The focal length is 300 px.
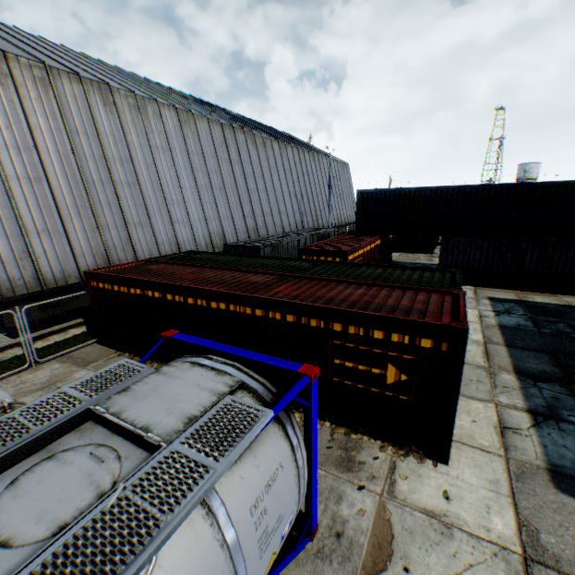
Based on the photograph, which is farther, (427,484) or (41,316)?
(41,316)

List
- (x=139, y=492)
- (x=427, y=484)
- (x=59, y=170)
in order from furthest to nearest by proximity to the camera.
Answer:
(x=59, y=170) > (x=427, y=484) > (x=139, y=492)

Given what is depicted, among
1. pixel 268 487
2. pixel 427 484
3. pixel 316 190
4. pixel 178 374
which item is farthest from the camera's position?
pixel 316 190

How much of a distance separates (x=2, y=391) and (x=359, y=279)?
29.8ft

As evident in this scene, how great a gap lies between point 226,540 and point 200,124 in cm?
2365

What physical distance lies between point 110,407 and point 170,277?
23.1 feet

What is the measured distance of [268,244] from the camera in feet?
55.9

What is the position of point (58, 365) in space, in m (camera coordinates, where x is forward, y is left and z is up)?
(10.27, 7.92, -2.71)

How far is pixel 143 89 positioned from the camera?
2010 centimetres

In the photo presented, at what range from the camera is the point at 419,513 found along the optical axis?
16.8 ft

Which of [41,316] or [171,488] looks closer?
[171,488]

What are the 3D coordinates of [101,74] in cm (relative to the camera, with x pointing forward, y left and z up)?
(1769, 1114, 1276)

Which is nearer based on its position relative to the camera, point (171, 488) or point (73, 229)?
point (171, 488)

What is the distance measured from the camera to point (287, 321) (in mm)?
7111

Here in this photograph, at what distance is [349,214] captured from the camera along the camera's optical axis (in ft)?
154

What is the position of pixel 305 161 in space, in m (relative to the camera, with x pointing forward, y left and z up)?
(35.14, -2.10, 15.09)

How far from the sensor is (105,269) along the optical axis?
11417mm

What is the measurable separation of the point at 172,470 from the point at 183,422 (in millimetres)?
613

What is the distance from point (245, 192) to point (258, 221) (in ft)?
8.53

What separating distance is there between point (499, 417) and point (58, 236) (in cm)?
1709

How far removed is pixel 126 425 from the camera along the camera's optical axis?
3.19 meters

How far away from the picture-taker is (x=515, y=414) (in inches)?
290

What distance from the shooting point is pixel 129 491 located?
2.43 metres
